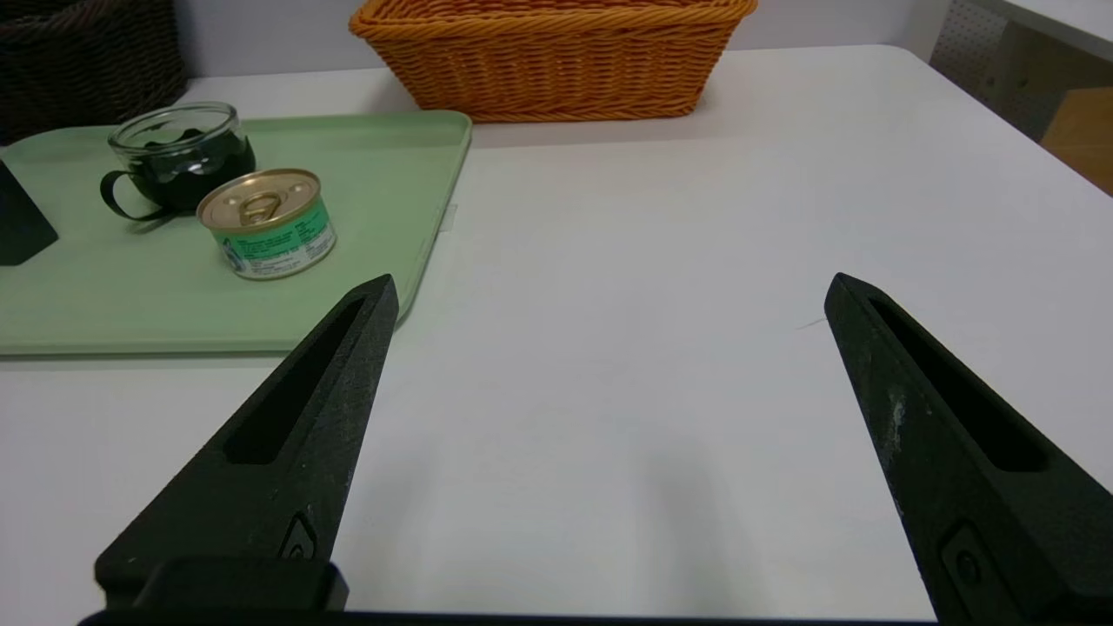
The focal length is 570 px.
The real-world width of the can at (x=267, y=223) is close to 2.3 inches.
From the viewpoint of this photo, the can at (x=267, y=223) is 11.4 inches away.
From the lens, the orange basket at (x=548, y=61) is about 16.1 inches away.
